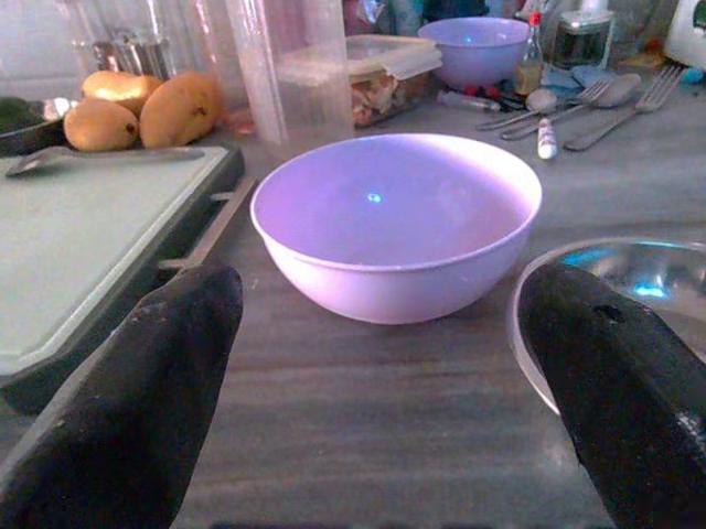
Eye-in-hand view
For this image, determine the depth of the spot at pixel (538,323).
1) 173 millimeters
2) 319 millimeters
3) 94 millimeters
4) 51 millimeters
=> 3) 94 millimeters
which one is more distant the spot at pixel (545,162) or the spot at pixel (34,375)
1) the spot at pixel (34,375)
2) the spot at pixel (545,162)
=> 2) the spot at pixel (545,162)
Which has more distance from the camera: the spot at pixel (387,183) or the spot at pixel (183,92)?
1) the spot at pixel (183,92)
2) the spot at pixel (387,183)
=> 1) the spot at pixel (183,92)
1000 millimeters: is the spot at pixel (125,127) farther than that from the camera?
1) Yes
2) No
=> 2) No
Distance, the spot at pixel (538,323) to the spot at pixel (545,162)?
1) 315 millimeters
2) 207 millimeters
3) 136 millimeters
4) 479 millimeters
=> 1) 315 millimeters
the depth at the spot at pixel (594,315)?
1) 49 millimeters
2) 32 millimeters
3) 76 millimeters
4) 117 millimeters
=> 3) 76 millimeters
